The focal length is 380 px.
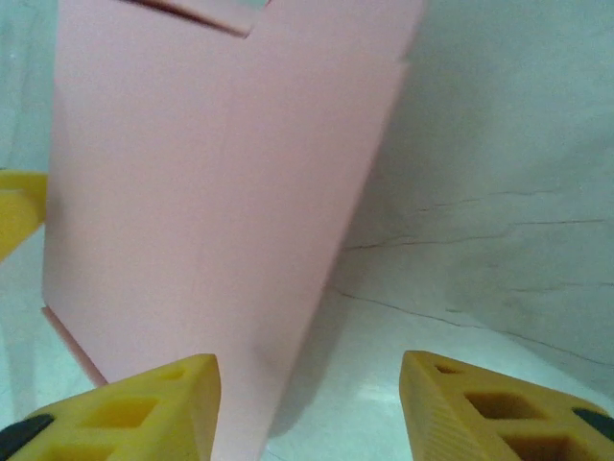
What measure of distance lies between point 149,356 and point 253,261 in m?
0.067

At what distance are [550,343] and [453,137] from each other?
0.059 metres

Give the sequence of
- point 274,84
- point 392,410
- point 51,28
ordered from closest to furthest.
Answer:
1. point 274,84
2. point 392,410
3. point 51,28

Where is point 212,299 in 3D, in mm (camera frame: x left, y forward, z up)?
(26, 108, -19)

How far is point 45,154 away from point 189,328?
0.704 feet

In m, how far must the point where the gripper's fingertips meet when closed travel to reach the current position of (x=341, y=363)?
0.046

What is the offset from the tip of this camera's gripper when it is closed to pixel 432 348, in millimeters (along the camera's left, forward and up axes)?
(-38, 22, 0)

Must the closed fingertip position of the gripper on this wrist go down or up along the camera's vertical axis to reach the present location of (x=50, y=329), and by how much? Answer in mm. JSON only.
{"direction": "down", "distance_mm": 42}

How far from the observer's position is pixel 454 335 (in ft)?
0.362

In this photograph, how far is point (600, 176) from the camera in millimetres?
86

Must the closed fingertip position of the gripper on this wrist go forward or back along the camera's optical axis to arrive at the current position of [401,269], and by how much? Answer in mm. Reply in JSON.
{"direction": "forward", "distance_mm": 24}

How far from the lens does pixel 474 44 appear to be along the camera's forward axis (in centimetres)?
9.7

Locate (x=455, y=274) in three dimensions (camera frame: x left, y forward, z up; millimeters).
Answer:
(-44, 108, -12)

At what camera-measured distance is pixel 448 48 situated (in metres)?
0.101

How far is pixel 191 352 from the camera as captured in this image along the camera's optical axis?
0.118 metres

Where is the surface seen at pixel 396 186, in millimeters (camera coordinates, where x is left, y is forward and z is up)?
(-29, 114, 14)

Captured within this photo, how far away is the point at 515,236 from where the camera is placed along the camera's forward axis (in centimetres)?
9.7

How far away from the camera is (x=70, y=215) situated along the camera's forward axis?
153mm

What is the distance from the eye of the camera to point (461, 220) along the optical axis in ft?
0.344

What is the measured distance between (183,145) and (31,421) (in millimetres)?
70

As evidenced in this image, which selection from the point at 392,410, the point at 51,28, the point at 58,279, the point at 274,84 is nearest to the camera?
the point at 274,84

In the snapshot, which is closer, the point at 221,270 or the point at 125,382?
the point at 125,382

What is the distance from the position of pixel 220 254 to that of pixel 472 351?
7.7 cm

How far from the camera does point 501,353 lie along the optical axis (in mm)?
103

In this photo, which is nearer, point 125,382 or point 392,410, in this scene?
point 125,382

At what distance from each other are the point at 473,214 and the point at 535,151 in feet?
0.070

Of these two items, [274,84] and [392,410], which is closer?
[274,84]
